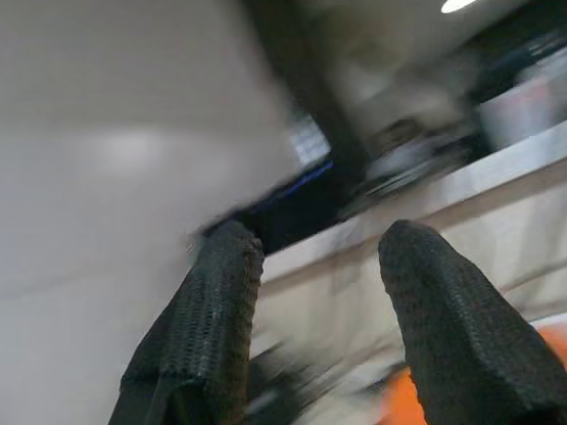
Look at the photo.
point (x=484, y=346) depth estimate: 2.3 in
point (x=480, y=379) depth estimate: 2.3 in
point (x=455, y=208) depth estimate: 21.0 in
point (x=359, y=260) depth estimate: 24.4 in
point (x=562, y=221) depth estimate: 18.5 in
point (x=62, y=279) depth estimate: 29.0 in
